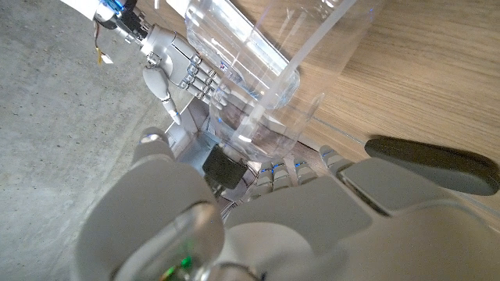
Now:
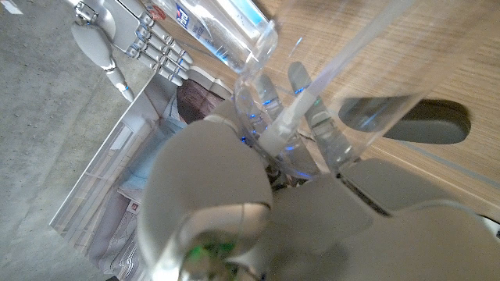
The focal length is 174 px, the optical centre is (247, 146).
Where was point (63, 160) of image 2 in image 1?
[121, 161]
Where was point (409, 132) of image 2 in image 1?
[436, 178]
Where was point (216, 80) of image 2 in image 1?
[248, 102]
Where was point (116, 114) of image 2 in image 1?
[163, 125]
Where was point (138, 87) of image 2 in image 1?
[183, 104]
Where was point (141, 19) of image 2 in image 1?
[191, 59]
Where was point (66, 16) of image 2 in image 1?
[136, 49]
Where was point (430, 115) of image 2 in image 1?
[455, 165]
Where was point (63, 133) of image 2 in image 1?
[124, 139]
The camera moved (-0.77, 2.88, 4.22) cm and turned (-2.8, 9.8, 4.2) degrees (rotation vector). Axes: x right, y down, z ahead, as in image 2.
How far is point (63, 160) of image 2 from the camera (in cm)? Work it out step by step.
Same point in image 1: (121, 161)
Lens distortion: small
Corrected for the turn = (121, 161) rotated by (2.8, -9.8, -4.2) degrees = (71, 166)
Shift in x = 71 − 63 = 8 px, too small to triangulate
Estimated depth ≈ 74.0 cm
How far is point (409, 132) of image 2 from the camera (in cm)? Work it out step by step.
Same point in image 1: (436, 178)
Lens distortion: small
Corrected for the turn = (436, 178) rotated by (2.8, -9.8, -4.2) degrees = (381, 154)
Shift in x = 381 − 409 = -28 px
Pixels from centre = 381 − 247 = 134 px
Depth = (focal length × move right − pixels from centre × move ahead) ÷ shift = (174 × (-0.77) − 134 × 4.22) ÷ (-28) = (-133.98 − 565.48) ÷ (-28) = -699.46 ÷ (-28) = 25.0 cm
